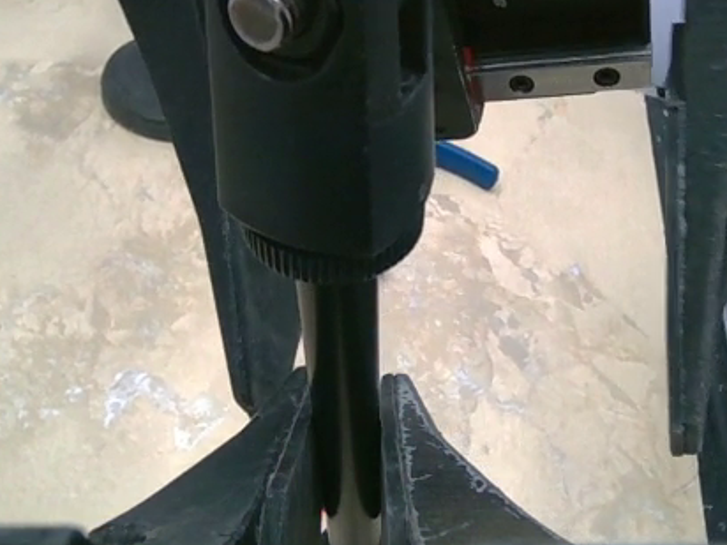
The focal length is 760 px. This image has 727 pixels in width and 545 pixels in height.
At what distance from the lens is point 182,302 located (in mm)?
409

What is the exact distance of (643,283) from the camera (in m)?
0.456

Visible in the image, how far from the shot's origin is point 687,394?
0.124m

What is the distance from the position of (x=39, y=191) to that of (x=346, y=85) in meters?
0.430

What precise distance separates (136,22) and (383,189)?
9.8 centimetres

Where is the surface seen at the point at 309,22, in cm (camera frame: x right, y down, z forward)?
(-0.4, -2.0, 6.2)

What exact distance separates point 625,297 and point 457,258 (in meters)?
0.102

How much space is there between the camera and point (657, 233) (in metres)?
0.486

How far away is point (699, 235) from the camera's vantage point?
11.9cm

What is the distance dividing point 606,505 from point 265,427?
11.61 inches

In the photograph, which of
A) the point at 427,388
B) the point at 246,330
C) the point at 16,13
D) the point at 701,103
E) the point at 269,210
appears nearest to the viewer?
the point at 269,210

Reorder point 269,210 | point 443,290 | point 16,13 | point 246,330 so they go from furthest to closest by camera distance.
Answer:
point 16,13 > point 443,290 > point 246,330 > point 269,210

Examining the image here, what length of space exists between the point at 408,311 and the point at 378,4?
1.192 ft

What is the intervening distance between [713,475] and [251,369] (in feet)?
1.017

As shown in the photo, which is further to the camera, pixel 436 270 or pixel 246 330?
pixel 436 270

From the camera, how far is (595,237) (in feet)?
1.567

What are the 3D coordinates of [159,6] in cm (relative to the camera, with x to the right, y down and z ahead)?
(-3.9, -5.1, 14.6)

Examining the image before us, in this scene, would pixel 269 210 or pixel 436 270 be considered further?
pixel 436 270

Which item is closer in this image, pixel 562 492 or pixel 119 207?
pixel 562 492

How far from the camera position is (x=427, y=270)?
0.443 metres

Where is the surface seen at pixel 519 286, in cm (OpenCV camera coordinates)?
(9.2, 0.8, 44.3)

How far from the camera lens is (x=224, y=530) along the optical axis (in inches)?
2.96

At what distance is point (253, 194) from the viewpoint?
0.075 meters
